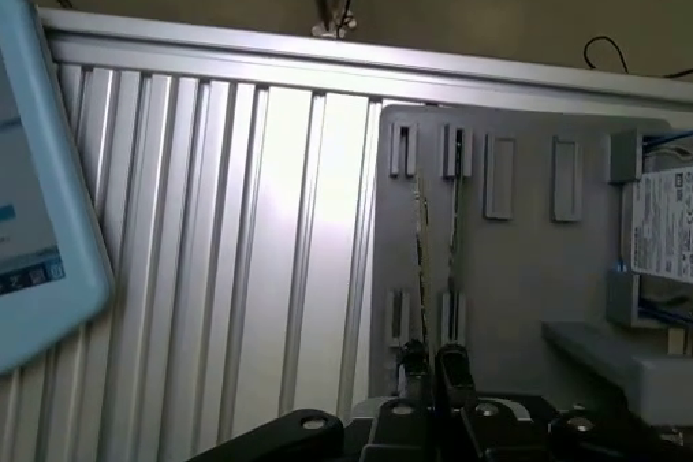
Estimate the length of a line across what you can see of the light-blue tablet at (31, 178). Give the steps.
Physical size: about 21.7 cm
Endpoints: (31, 6), (31, 358)
Apparent size = 358 - 6 = 352 px
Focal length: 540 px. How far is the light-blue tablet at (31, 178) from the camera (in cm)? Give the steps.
Depth = focal length * physical size / apparent size = 540 * 21.7 / 352 = 33.3 cm
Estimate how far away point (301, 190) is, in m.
0.370
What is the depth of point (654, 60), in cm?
128.2
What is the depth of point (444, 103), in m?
0.376
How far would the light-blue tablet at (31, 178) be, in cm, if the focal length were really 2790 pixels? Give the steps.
Depth = focal length * physical size / apparent size = 2790 * 21.7 / 352 = 172.0 cm
